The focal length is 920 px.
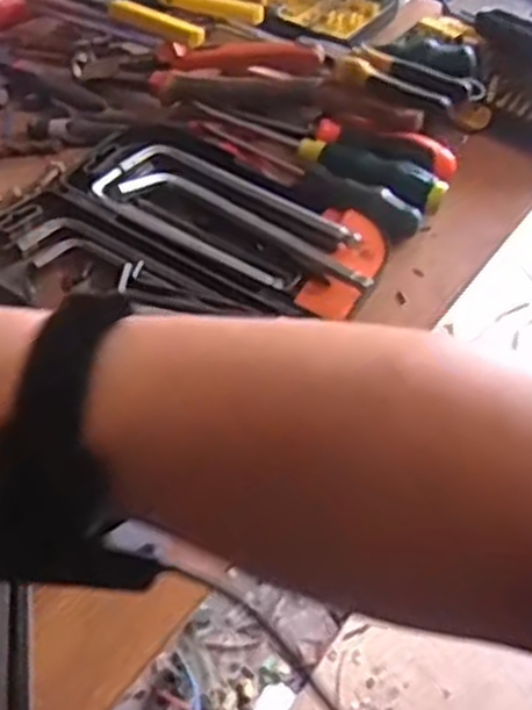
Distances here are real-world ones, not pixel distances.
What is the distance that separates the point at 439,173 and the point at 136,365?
1.400 ft

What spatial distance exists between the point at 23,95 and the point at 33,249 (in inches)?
7.53

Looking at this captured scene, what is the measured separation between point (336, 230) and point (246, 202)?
0.222ft

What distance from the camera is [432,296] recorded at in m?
0.592

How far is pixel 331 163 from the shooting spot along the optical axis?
638 millimetres

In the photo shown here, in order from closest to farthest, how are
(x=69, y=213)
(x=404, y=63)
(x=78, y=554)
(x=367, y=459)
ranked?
(x=367, y=459) < (x=78, y=554) < (x=69, y=213) < (x=404, y=63)

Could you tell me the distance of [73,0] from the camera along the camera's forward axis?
29.00 inches

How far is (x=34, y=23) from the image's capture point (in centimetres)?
75.0

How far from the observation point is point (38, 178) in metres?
0.616

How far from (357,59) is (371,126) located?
52mm

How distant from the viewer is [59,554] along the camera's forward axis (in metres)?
0.308

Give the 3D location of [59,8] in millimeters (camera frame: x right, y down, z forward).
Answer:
(-173, -291, 736)

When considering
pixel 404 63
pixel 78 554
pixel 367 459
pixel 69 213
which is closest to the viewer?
pixel 367 459

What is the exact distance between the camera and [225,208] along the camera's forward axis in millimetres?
605

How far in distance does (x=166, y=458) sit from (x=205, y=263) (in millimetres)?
311

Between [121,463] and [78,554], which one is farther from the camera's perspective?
[78,554]

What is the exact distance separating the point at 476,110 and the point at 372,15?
141 mm

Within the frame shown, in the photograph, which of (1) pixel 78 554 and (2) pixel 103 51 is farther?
(2) pixel 103 51

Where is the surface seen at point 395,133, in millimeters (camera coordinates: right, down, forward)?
(96, -165, 672)

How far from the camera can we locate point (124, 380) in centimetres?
26.7

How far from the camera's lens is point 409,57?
689mm

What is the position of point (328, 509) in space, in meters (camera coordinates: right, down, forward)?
(0.017, 0.042, 0.266)
